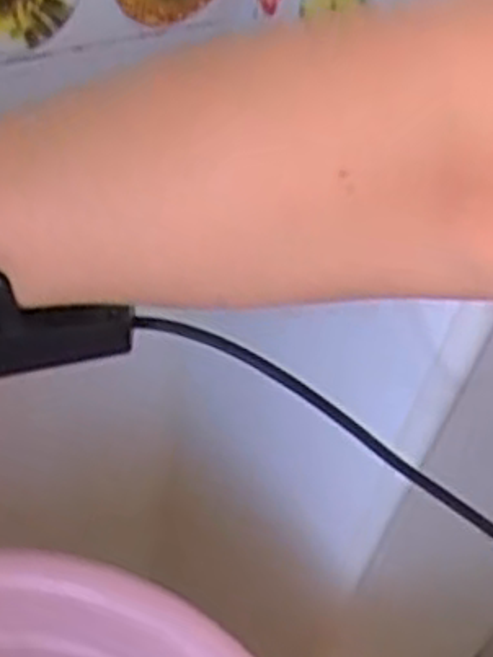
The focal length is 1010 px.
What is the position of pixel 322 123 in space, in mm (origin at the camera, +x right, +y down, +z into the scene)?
(18, -49, 244)

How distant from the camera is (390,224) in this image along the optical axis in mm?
251

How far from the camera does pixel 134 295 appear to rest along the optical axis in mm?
287

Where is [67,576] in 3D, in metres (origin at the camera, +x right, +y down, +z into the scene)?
(-0.088, 0.122, 0.483)

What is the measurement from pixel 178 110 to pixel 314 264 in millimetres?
54

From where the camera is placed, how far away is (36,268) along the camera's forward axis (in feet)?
0.930

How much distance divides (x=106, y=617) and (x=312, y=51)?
0.329 metres

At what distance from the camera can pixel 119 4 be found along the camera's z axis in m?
0.447

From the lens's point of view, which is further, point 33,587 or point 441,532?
point 441,532

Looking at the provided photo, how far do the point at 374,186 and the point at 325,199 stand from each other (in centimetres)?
1.2

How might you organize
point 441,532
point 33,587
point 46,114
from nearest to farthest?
1. point 46,114
2. point 33,587
3. point 441,532

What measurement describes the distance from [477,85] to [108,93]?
3.73 inches

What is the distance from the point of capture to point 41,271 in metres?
0.283

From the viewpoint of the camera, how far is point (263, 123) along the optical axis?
248mm

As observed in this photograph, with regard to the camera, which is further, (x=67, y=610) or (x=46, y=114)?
(x=67, y=610)

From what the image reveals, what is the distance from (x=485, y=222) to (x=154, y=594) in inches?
11.90

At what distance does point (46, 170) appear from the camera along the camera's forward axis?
0.270 m

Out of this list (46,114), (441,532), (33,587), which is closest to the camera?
(46,114)

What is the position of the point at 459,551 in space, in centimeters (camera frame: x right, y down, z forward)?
(17.8, 19.0, 86.3)

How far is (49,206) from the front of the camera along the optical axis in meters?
0.270

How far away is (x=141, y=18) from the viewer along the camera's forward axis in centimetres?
45.6
